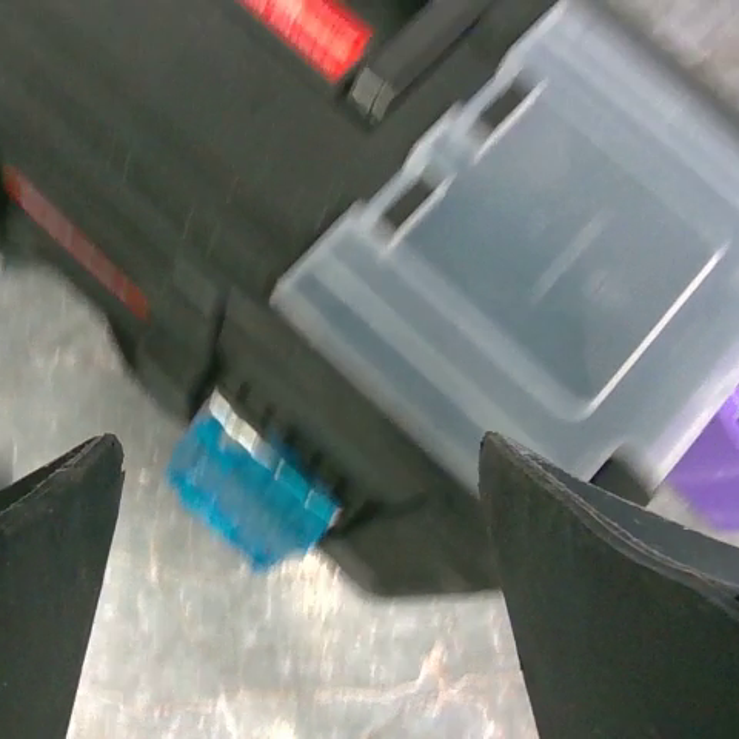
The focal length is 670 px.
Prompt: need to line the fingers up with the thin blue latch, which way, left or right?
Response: left

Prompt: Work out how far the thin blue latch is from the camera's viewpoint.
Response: about 25.0 cm

